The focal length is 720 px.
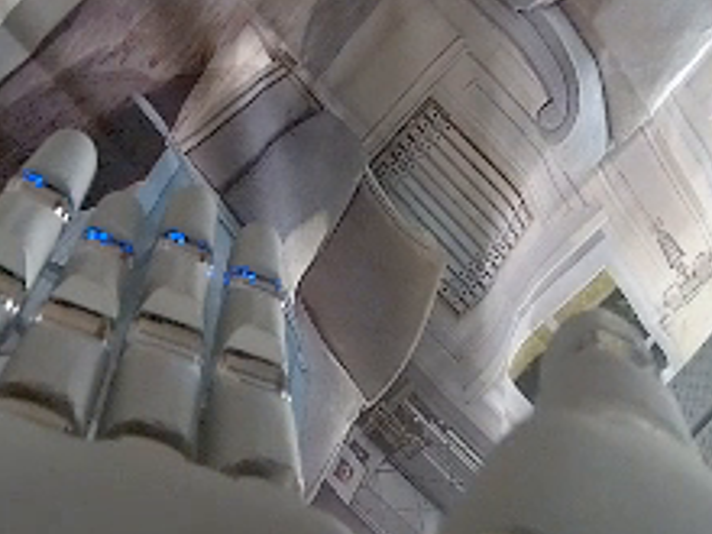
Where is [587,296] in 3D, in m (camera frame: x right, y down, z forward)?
(0.271, 0.033, 0.919)

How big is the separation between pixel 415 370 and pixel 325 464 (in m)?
0.150

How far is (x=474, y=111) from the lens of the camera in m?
0.808

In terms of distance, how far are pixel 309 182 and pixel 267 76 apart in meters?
0.122

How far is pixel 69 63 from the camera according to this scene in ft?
2.203

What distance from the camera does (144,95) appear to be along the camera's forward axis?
72.0 cm

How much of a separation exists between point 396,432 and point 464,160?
1.018 feet

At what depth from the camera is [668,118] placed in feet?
2.880

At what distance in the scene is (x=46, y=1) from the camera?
2.199 feet

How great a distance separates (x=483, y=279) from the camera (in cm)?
83.3

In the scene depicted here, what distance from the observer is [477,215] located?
0.820m

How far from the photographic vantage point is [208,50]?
774mm

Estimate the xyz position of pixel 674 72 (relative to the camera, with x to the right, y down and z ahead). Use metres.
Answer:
(0.347, -0.201, 0.865)

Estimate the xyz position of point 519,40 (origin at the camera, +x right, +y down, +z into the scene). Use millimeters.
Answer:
(167, -224, 802)

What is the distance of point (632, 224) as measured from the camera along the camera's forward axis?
2.976 ft
